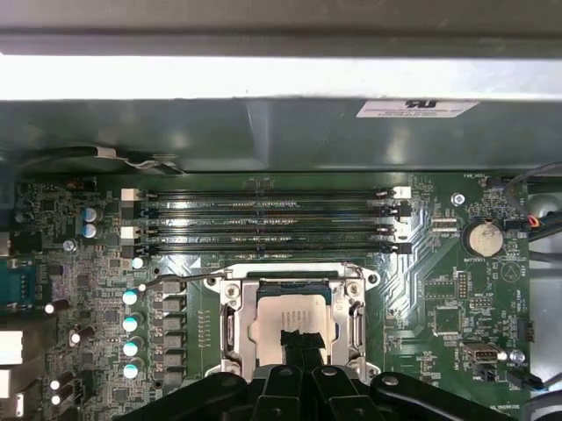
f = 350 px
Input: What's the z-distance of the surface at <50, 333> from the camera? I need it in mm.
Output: Around 198 millimetres.
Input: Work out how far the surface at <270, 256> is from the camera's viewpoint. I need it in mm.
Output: Looks like 205 millimetres.
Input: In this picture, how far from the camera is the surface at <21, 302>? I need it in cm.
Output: Roughly 19.7 centimetres from the viewpoint.
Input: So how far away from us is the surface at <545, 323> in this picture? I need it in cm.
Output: It's about 22.3 centimetres away.
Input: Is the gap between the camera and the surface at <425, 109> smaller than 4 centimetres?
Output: no
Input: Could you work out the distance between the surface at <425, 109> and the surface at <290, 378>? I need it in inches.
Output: approx 3.5 inches
